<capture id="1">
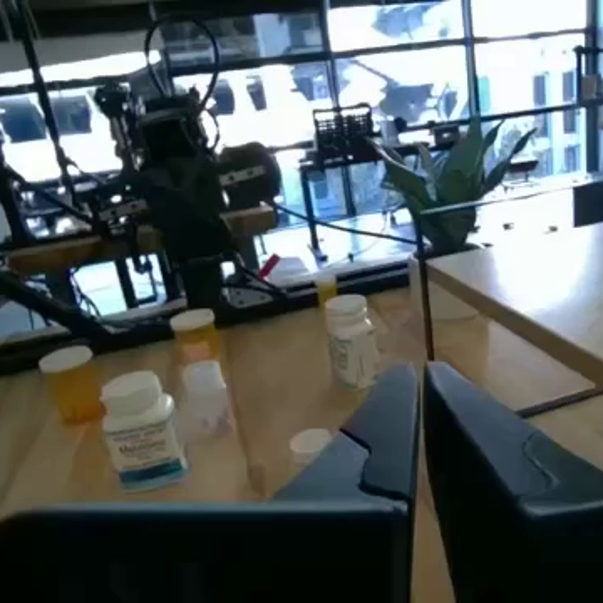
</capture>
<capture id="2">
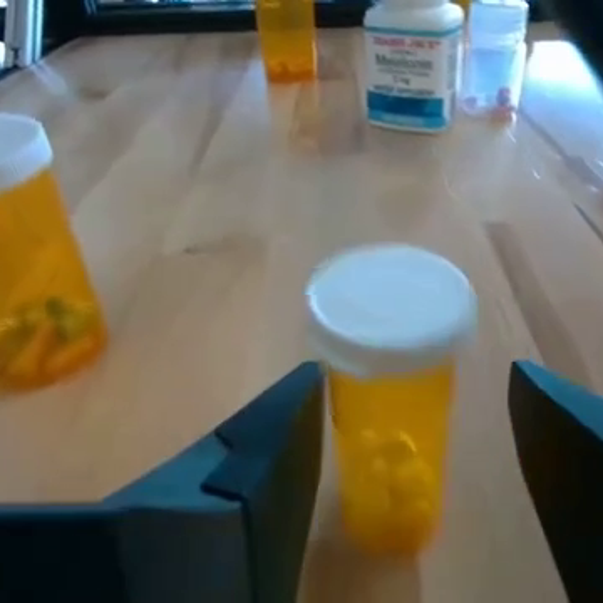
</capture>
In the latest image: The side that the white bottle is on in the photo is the right.
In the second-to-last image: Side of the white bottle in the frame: left.
